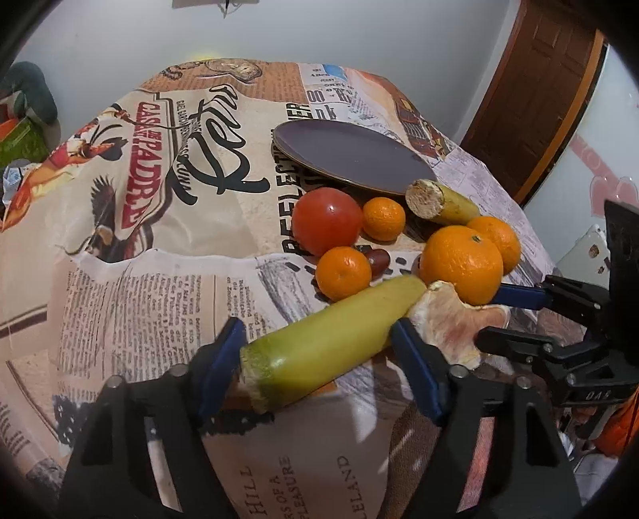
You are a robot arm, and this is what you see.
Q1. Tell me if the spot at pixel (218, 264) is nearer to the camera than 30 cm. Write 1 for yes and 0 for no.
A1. 1

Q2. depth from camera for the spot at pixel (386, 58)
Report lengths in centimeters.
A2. 110.5 cm

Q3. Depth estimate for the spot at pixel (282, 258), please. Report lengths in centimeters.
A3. 16.6 cm

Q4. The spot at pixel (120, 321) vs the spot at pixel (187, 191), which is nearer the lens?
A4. The spot at pixel (120, 321)

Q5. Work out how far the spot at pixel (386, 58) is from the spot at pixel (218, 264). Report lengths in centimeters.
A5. 162.8 cm

